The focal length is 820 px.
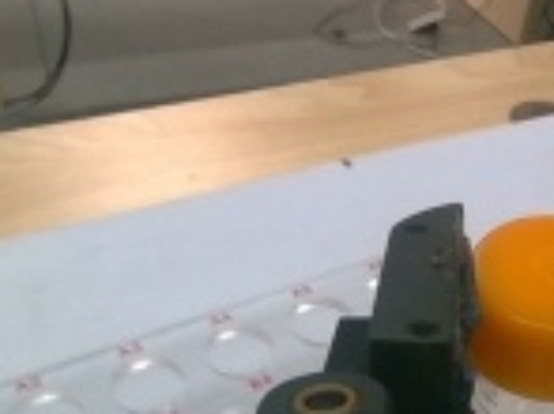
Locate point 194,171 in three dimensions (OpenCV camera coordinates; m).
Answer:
(-0.038, -0.017, 0.424)

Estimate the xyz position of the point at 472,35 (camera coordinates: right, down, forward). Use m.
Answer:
(0.472, -0.414, 1.951)

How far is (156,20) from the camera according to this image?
6.313 feet

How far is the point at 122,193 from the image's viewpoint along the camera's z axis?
0.408m

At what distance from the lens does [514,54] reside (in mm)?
540

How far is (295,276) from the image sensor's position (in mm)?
338

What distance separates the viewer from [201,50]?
182.6cm

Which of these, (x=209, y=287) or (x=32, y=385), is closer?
(x=32, y=385)

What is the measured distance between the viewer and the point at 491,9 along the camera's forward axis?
1956 millimetres

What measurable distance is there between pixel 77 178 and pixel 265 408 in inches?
13.98

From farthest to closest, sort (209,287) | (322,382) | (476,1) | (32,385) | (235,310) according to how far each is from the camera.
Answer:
(476,1)
(209,287)
(235,310)
(32,385)
(322,382)

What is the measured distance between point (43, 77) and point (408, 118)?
52.77 inches

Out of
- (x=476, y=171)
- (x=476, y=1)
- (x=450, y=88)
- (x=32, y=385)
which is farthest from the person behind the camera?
(x=476, y=1)

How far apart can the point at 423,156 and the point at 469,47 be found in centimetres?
156.8

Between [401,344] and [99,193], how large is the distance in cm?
34.3

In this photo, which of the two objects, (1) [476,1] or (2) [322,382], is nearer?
(2) [322,382]

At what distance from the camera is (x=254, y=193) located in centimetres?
37.9

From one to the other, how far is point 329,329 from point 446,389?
0.148m

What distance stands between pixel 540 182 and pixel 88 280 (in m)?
0.214

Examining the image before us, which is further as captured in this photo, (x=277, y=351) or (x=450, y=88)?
(x=450, y=88)

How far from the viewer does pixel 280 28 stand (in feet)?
6.338

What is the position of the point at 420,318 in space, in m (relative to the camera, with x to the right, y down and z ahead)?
(0.014, 0.011, 0.081)

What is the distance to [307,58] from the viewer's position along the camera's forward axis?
1825 mm
